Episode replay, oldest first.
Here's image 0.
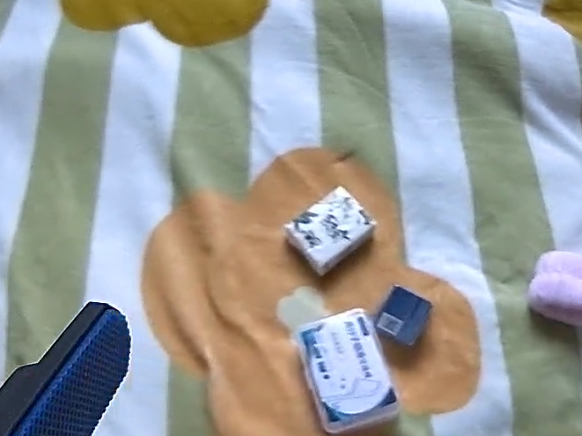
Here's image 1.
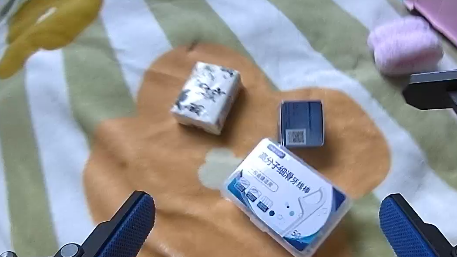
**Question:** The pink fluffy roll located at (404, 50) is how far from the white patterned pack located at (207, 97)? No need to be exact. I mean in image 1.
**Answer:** 8 inches

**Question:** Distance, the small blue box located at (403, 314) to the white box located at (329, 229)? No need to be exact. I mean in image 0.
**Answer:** 4 inches

